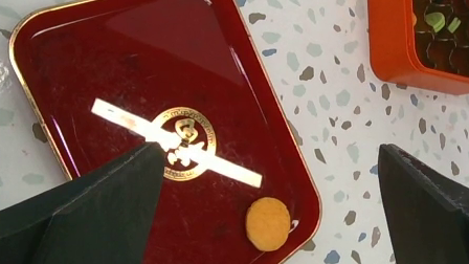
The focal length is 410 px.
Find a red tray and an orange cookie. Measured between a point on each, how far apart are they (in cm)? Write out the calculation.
Red tray: at (163, 50), depth: about 31.8 cm
Orange cookie: at (268, 217), depth: about 33.4 cm
Offset in the image plane: about 15.7 cm
Depth offset = 33.4 - 31.8 = 1.6 cm
Straight-line distance = sqrt(offset in the image plane^2 + depth offset^2) = sqrt(15.7^2 + 1.6^2) = 15.8 cm
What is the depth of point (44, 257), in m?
0.08
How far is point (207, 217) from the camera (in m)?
0.31
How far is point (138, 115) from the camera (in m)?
0.30
